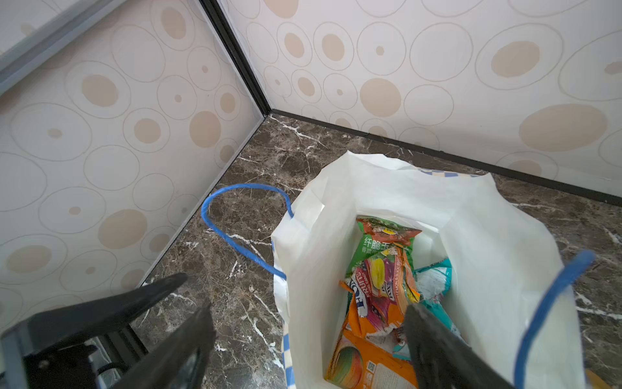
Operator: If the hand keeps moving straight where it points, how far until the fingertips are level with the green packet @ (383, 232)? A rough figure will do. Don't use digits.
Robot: twenty-nine centimetres
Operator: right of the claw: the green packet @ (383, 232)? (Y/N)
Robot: Y
